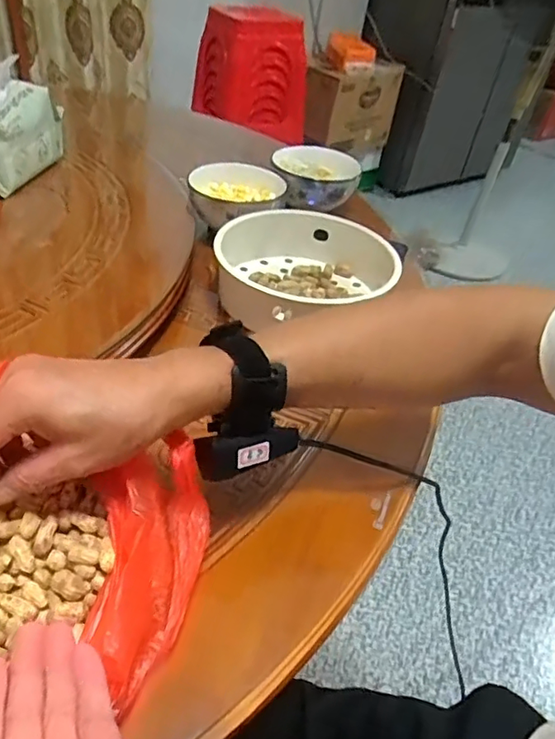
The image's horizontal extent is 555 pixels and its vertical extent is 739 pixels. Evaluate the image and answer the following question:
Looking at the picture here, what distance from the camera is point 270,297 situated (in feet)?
1.866

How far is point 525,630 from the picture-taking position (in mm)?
1236

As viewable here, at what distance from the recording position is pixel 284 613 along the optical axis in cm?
51.3

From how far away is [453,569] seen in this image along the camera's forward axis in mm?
1318

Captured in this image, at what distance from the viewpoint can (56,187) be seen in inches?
30.27

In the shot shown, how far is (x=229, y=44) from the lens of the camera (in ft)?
6.151

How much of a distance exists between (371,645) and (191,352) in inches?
39.71

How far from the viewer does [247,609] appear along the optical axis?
49.9 centimetres

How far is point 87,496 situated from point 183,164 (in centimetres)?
85.9

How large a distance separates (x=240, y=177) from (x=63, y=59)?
1710 millimetres

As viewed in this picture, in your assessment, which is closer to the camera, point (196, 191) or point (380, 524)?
point (380, 524)

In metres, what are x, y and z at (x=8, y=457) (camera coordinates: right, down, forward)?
(-0.179, 0.058, 0.344)

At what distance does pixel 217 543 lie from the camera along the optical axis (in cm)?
41.0

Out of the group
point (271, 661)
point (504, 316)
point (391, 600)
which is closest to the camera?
point (504, 316)

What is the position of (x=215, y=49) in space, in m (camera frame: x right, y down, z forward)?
(-0.225, -1.089, 1.965)

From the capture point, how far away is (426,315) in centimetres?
37.7

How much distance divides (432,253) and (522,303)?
7.475ft

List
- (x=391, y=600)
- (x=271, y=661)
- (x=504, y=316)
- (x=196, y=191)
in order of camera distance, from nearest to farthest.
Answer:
(x=504, y=316) < (x=271, y=661) < (x=196, y=191) < (x=391, y=600)

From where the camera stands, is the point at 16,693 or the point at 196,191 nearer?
the point at 16,693

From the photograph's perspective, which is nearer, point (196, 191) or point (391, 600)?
point (196, 191)

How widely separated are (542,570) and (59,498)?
4.431 feet

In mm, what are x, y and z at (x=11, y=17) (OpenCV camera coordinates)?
(-928, -1210, 1916)

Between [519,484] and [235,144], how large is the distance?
1.180 m
